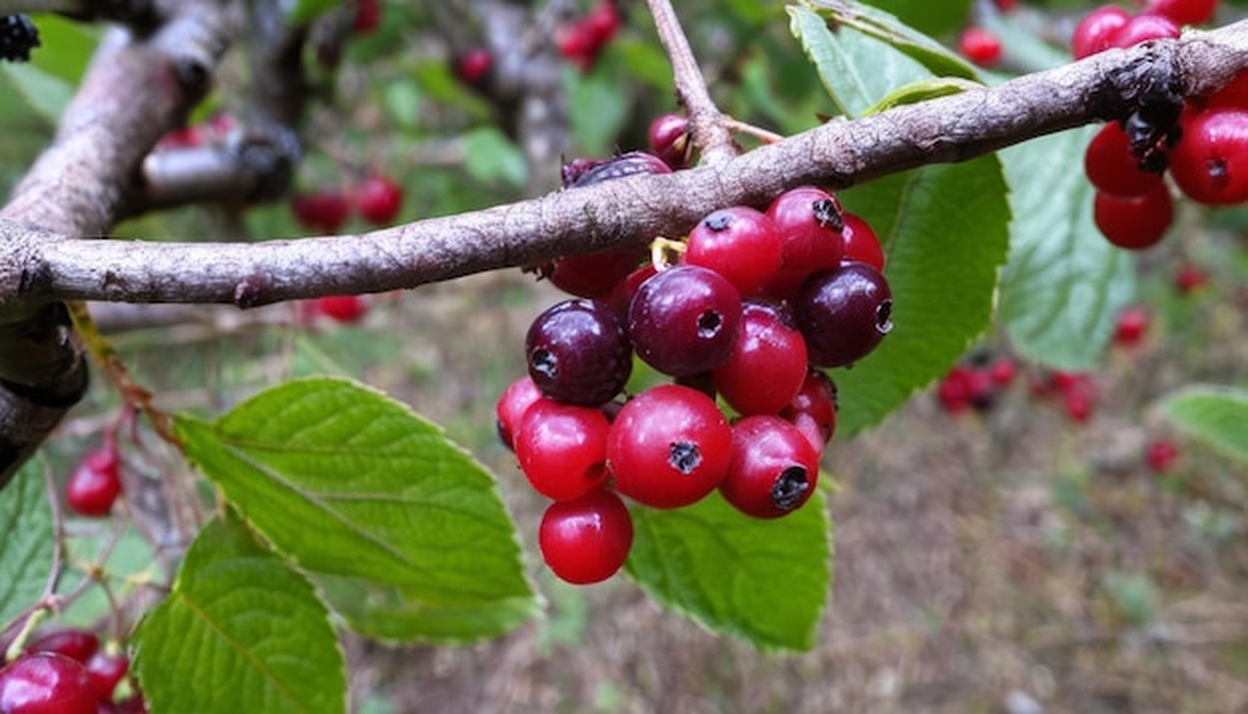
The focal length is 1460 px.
- How wide does the green leaf at x=365, y=497 measure?
- 1.9 cm
- Measured side to side, is the bunch of red berries at x=712, y=357 larger than 2 cm?
1: No 2: Yes
- 2: Yes
- What's the spatial distance between the ripe red fruit at x=668, y=447 and the bunch of red berries at x=712, y=357?
- 0.8 cm
